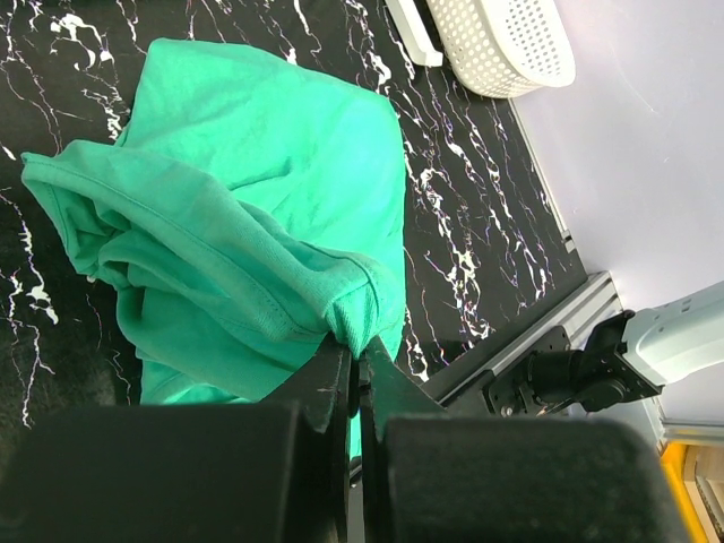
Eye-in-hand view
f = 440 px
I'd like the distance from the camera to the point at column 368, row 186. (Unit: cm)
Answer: About 41.3 centimeters from the camera.
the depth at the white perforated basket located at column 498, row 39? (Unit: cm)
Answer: Estimated at 53.2 centimeters.
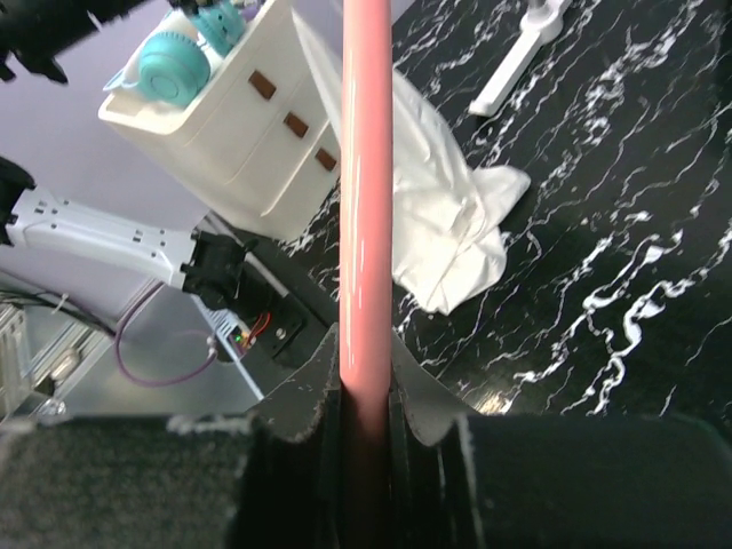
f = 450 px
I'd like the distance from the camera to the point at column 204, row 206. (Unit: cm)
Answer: About 88.8 centimeters from the camera.
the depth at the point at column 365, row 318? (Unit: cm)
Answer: Estimated at 9.2 centimeters.
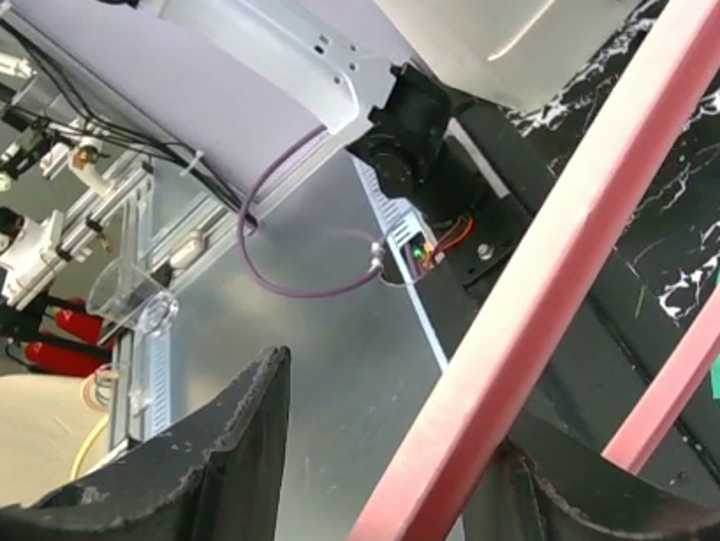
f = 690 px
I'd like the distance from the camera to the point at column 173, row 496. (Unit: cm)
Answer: About 7.3 centimeters from the camera.
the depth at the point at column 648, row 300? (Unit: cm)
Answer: Estimated at 48.1 centimeters.
